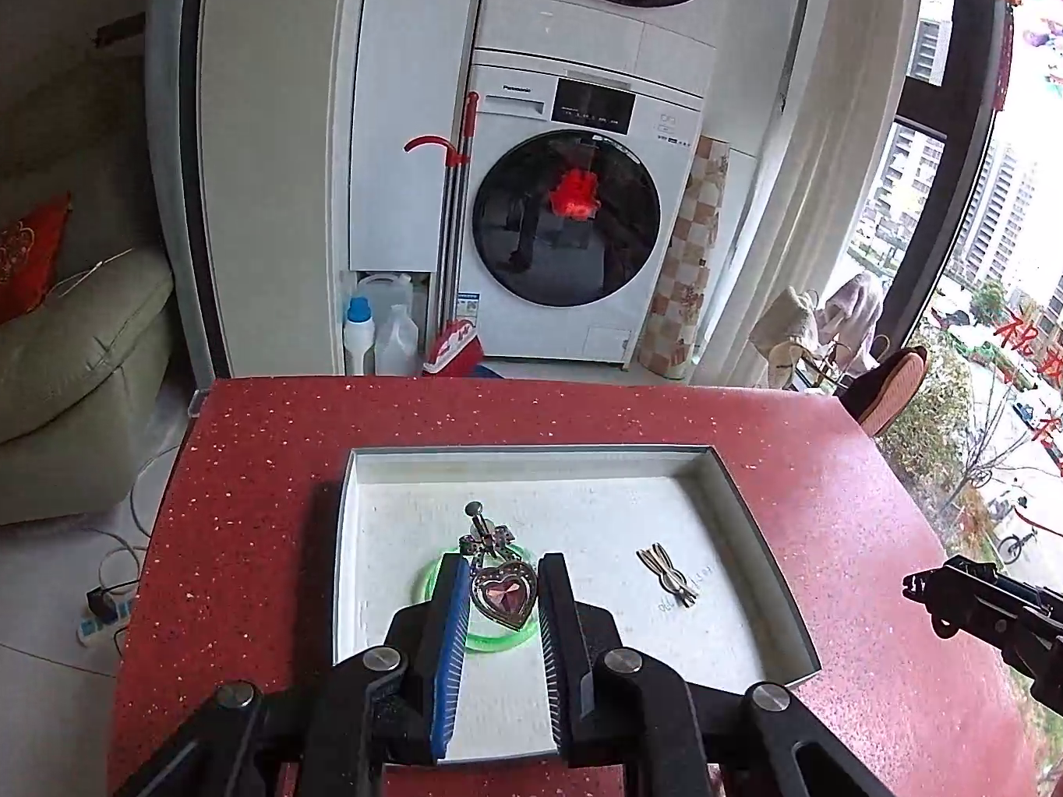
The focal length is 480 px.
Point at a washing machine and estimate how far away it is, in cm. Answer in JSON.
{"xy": [579, 167], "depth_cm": 103.2}
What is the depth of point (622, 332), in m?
1.415
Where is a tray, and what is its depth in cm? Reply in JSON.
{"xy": [592, 504], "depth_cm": 36.6}
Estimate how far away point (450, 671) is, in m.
0.078
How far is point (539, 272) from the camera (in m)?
1.229
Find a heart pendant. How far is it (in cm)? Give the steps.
Position in the image: (506, 592)
Opposite edges: (504, 562), (504, 625)
Apparent size = 625 - 562 = 63 px
Physical size ~ 1.8 cm
Distance = focal length * physical size / apparent size = 480 * 1.8 / 63 = 13.7 cm
